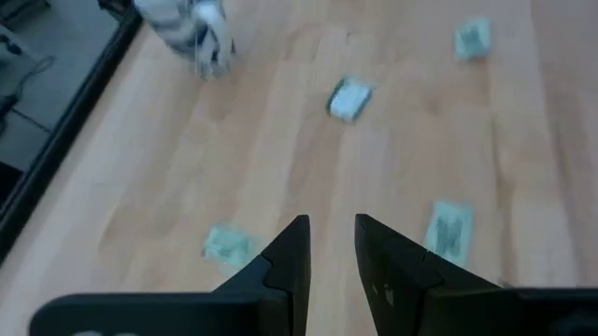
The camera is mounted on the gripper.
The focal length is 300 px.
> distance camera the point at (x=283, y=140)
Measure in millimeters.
325 mm.
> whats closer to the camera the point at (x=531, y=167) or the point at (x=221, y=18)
The point at (x=531, y=167).
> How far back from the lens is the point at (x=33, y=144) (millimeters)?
1765 mm.
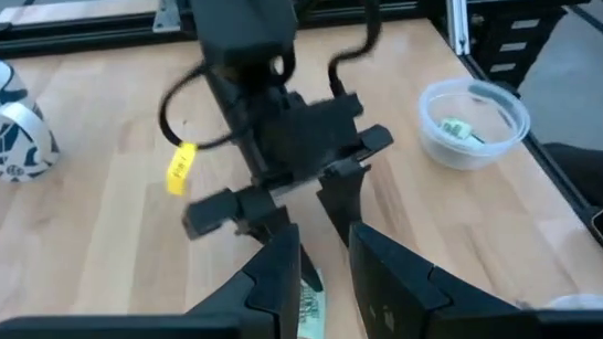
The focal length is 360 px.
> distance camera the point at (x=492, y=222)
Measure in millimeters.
344 mm.
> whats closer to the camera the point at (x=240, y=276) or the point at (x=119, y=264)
The point at (x=240, y=276).
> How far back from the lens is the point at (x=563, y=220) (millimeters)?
344 mm.
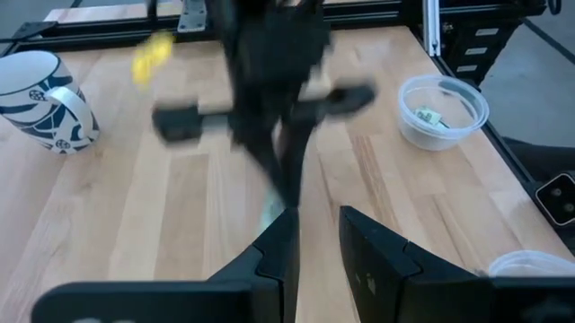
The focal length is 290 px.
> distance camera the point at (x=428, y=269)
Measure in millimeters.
61 mm.
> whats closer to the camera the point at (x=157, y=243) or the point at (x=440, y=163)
The point at (x=157, y=243).
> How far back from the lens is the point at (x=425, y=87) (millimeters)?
399 mm.
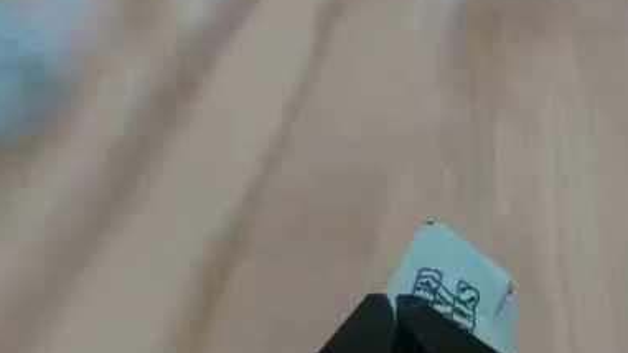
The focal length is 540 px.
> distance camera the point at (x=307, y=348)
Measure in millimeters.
168 mm.
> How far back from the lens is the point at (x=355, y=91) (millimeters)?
266 mm.
